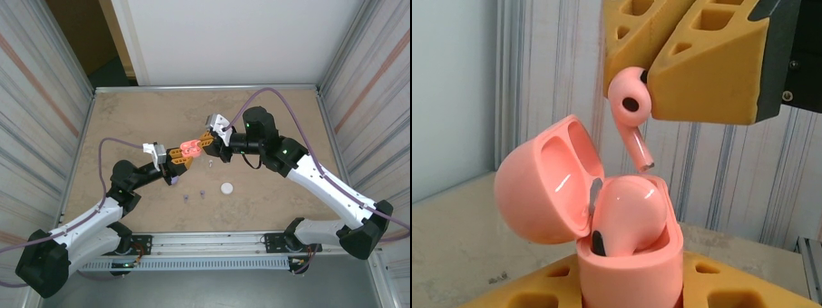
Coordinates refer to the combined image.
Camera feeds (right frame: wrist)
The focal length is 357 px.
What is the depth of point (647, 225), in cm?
6.9
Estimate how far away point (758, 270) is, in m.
0.605
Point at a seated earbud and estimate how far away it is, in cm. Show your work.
Position in the image: (627, 210)
Opposite edges: (594, 216), (666, 216)
Size in pixels = 666 - 594 = 72 px
True size ≈ 1.4 cm
Depth = focal length * true size / size in pixels = 357 * 1.4 / 72 = 6.9 cm
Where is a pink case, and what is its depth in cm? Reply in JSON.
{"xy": [630, 288], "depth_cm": 6.2}
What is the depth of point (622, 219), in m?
0.068
